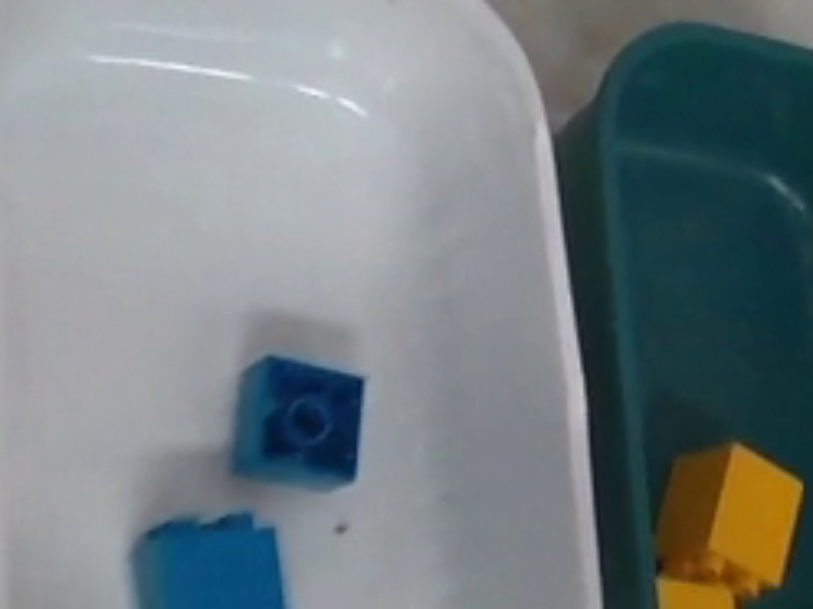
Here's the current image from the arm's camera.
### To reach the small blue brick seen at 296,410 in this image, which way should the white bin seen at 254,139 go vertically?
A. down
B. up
A

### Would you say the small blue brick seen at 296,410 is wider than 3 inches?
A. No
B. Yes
A

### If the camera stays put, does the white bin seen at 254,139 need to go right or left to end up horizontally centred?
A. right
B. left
A

